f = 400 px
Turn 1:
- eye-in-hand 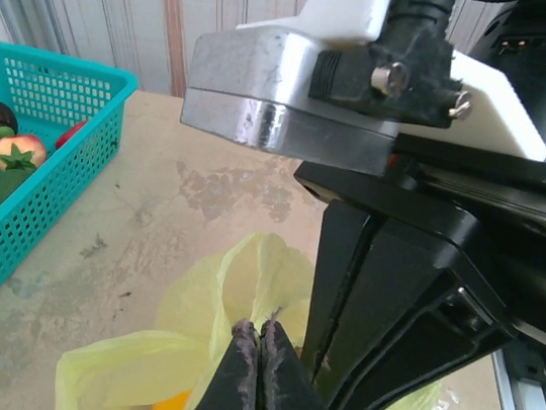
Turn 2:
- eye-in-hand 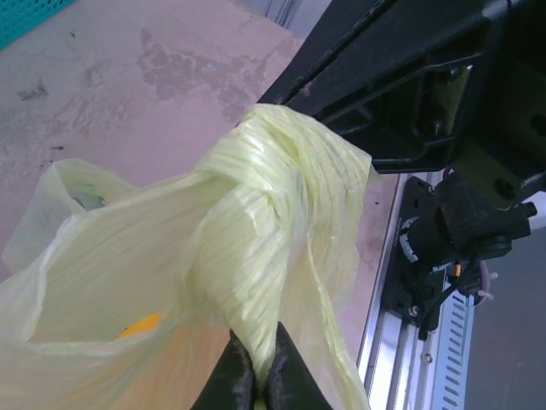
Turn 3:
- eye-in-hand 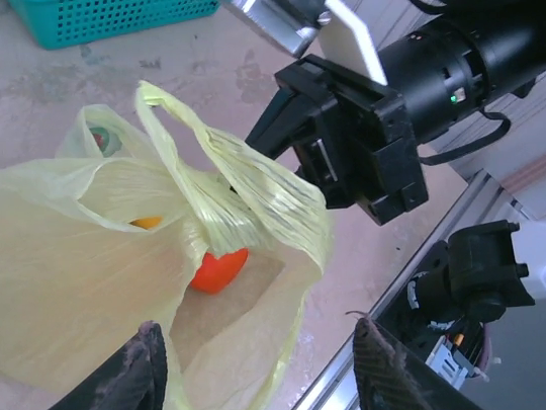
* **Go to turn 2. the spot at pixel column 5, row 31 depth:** 397 millimetres
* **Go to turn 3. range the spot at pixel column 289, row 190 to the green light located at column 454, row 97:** 104 millimetres
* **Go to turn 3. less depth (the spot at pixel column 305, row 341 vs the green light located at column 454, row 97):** The green light located at column 454, row 97
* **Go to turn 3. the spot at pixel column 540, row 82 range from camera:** 589 millimetres
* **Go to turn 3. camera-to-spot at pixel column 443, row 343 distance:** 496 millimetres
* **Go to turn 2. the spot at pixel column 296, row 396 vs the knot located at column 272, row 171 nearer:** The spot at pixel column 296, row 396
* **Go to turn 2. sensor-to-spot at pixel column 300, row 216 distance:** 102 millimetres
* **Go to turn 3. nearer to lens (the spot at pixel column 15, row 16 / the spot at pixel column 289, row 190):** The spot at pixel column 289, row 190
